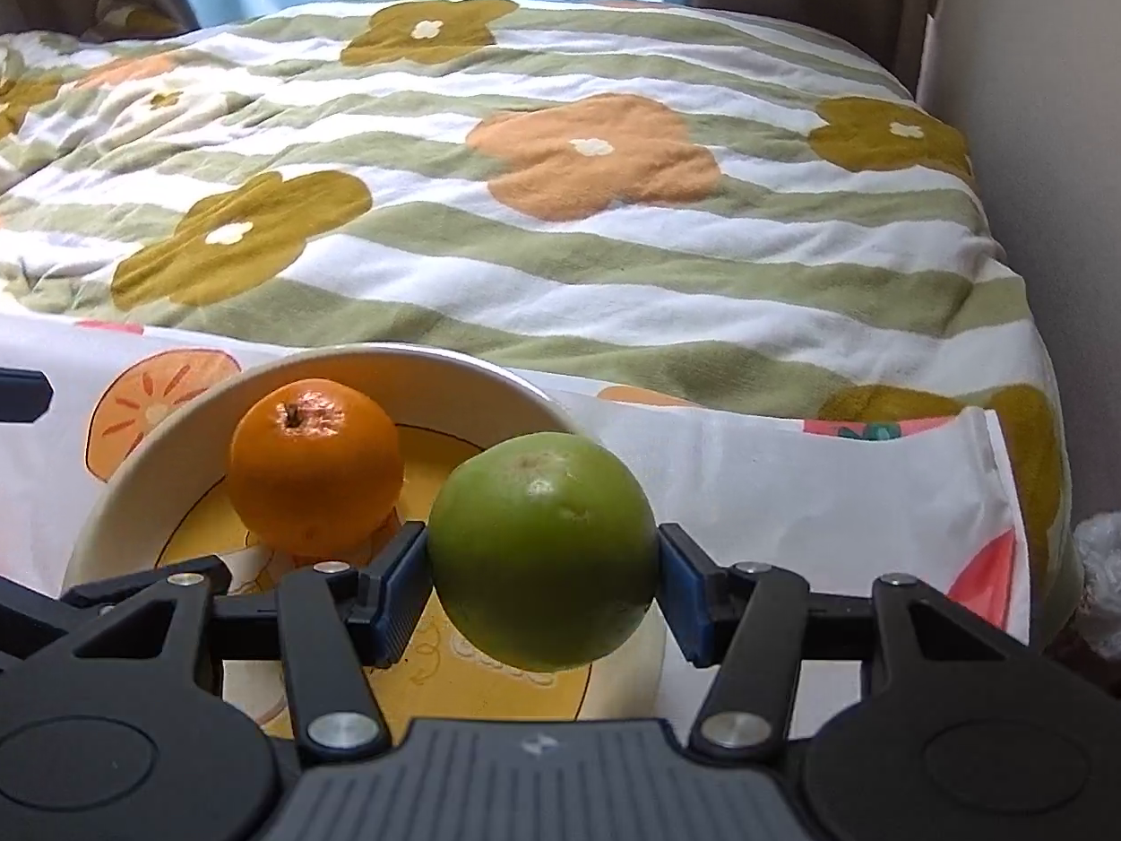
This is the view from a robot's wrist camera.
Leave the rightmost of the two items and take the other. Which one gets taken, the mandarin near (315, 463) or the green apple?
The mandarin.
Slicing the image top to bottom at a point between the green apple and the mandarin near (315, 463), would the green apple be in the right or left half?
Right.
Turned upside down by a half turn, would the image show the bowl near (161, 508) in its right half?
Yes.
